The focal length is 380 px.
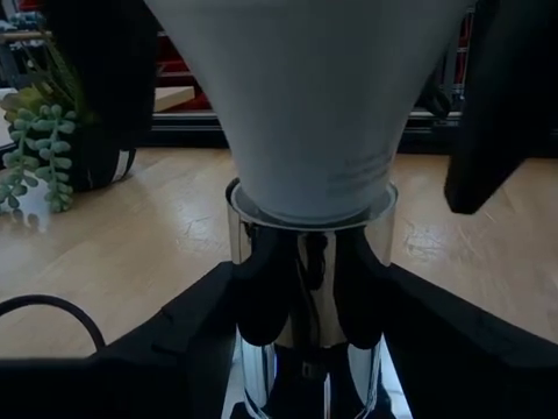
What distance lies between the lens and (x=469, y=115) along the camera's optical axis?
0.212 feet

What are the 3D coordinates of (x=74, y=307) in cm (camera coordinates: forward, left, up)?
(17.1, 9.4, -4.5)

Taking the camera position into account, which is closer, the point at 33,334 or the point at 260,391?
the point at 260,391

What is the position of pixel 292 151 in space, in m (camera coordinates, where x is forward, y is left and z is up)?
(0.066, -0.002, 0.010)

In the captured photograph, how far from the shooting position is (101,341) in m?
0.153

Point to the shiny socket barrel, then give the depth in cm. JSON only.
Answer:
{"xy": [312, 290], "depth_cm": 8.1}

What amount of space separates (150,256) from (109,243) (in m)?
0.036

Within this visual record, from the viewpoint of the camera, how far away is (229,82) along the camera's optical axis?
0.060m

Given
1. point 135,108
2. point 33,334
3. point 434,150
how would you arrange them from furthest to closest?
point 434,150 > point 33,334 > point 135,108

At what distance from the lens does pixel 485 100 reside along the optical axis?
0.060m

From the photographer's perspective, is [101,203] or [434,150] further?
[434,150]

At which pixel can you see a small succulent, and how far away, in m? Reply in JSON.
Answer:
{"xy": [36, 147], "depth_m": 0.270}

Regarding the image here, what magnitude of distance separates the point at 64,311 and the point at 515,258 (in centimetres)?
22.3

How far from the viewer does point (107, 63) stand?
69 millimetres

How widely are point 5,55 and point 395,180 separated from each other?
284.8 centimetres

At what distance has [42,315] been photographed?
0.562 feet

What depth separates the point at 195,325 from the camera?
0.222ft

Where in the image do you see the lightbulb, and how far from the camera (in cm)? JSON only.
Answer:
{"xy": [303, 105], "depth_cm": 5.9}

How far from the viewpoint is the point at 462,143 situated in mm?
67
